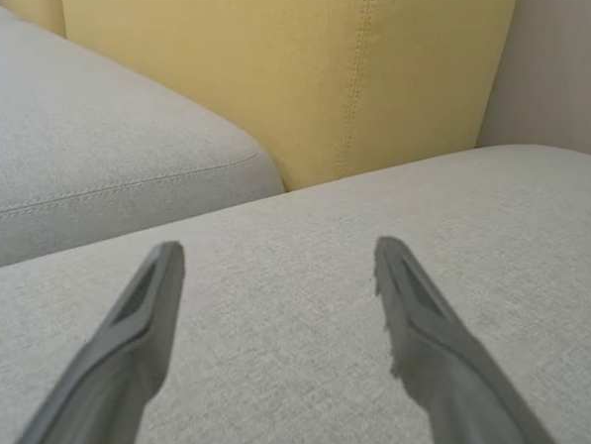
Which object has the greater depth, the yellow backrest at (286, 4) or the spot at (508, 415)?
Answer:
yellow backrest at (286, 4)
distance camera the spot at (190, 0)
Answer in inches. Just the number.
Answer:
29.2
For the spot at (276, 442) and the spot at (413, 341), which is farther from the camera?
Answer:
spot at (276, 442)
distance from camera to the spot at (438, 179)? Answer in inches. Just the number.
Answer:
17.2
